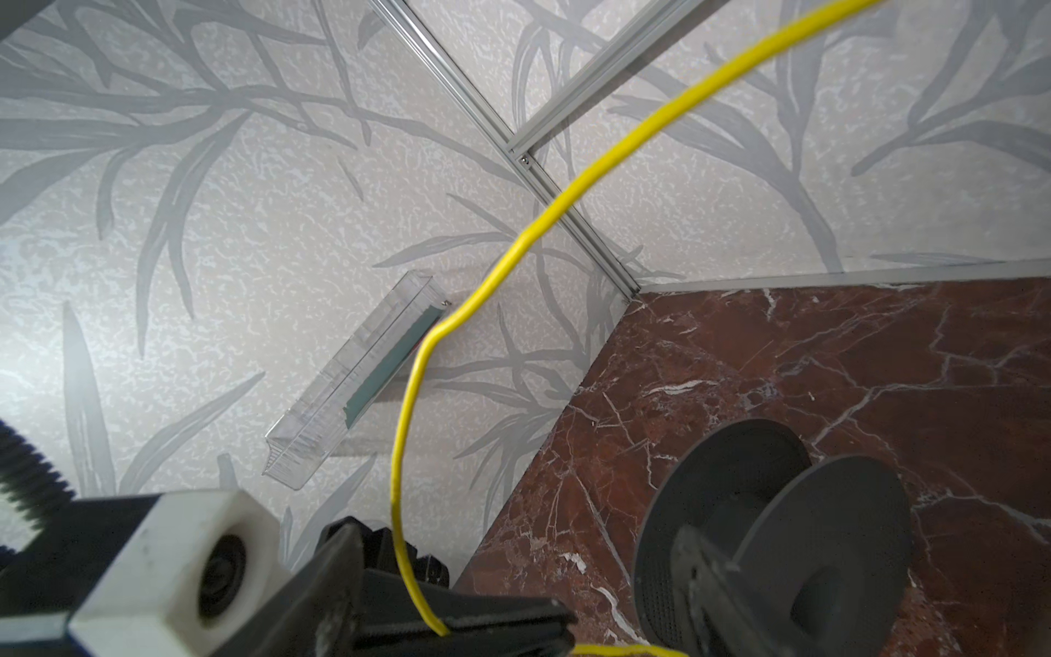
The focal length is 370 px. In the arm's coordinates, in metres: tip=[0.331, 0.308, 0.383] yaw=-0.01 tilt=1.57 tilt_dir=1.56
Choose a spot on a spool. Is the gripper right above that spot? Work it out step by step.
Spool: pixel (767, 511)
Going straight down, the gripper lands: below the image
Offset right in the image ≈ 0.040 m
Offset up in the image ≈ 0.082 m
Image right, in the arm's axes = (cos(yaw), sin(yaw)) = (cos(-0.01), sin(-0.01)) = (1.000, -0.010)
Image up, in the arm's axes = (-sin(yaw), cos(yaw)) = (0.010, 1.000)
Move = offset right × image right + offset up × image up = 0.040 × (1.000, -0.010) + 0.082 × (0.010, 1.000) = (0.041, 0.082) m
Goal = tip + move = (0.331, 0.308) + (0.041, 0.082) = (0.372, 0.390) m
Length of the move = √(0.041² + 0.082²) = 0.092 m
Lined up (within 0.02 m)? 0.092 ≥ 0.02, so no
